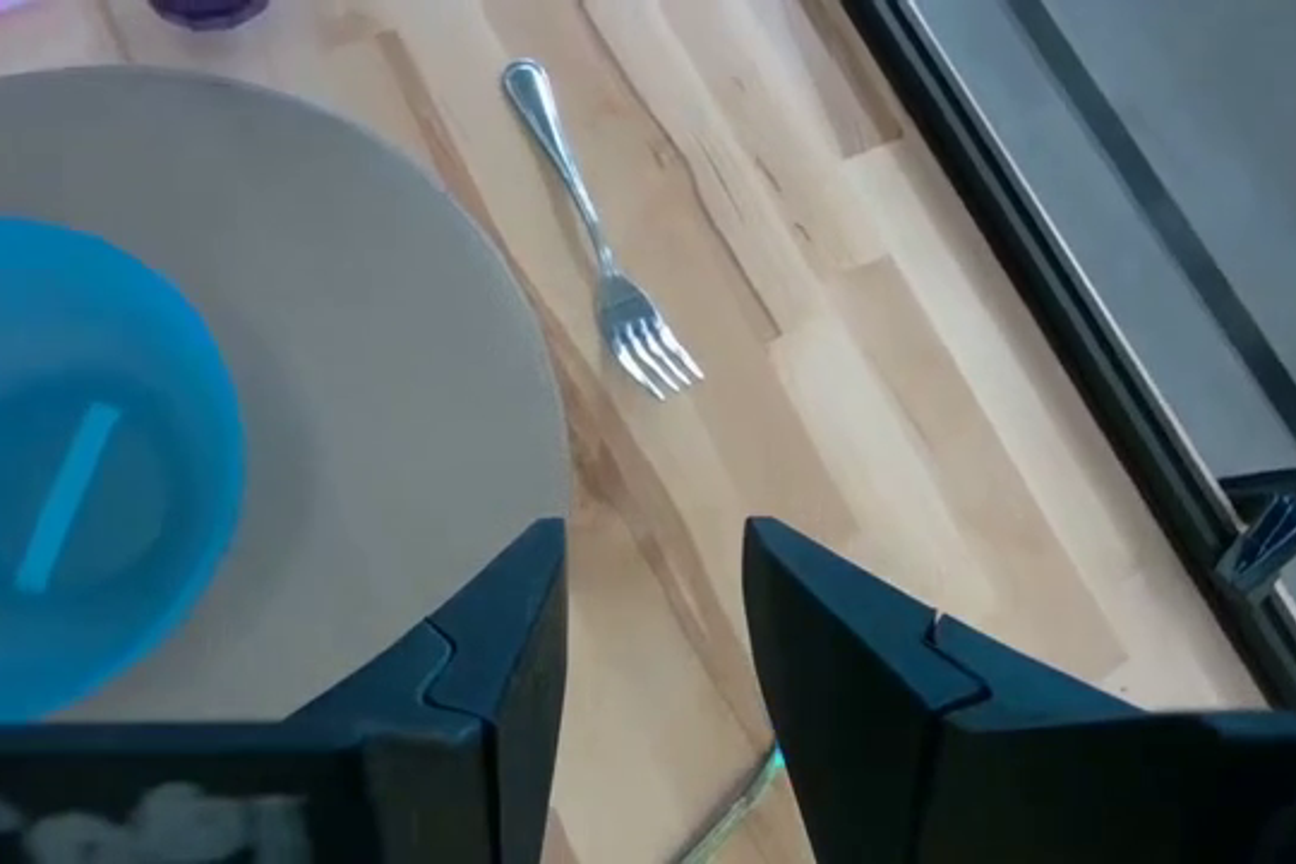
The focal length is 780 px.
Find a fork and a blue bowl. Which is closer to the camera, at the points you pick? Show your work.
Fork: pixel (646, 349), depth ≈ 36.0 cm
Blue bowl: pixel (39, 440), depth ≈ 31.2 cm
Depths: 31.2 < 36.0
Answer: blue bowl
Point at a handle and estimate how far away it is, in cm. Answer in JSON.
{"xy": [524, 80], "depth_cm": 38.4}
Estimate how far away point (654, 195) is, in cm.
38.1
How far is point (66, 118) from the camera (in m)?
0.35
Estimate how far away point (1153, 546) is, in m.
0.37
